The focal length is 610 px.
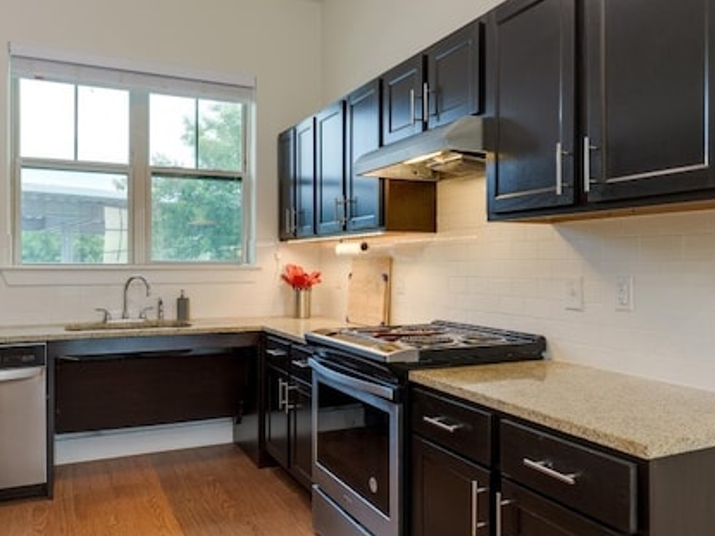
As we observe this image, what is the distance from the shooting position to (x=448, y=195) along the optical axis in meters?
3.01

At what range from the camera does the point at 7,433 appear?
311cm

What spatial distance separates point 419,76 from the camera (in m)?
2.65

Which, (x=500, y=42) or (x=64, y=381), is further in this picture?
(x=64, y=381)

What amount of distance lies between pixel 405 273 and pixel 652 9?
1944 millimetres

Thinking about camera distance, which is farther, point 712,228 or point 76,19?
point 76,19

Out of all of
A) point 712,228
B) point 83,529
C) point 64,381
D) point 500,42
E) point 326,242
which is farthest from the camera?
point 326,242

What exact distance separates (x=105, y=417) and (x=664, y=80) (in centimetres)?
337

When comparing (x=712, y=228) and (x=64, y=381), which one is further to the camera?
(x=64, y=381)

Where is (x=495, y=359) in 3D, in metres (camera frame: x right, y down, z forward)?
(0.52, 0.34, 2.30)

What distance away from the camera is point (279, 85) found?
4337 millimetres

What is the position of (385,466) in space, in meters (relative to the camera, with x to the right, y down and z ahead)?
(0.10, 0.71, 2.20)

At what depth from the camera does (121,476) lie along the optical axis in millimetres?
3543

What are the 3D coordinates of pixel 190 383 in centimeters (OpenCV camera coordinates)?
(-105, 72, 382)

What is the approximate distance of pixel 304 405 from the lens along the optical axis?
3.03 m

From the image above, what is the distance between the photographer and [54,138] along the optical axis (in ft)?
12.5

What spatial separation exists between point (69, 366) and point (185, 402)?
0.71 meters

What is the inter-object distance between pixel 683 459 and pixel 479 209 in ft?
5.19

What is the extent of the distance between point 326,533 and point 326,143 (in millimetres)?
2043

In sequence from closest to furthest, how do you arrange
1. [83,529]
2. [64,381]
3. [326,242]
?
[83,529] < [64,381] < [326,242]

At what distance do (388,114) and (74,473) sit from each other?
2746mm

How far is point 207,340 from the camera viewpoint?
11.8 feet

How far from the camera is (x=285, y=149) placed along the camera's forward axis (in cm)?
415
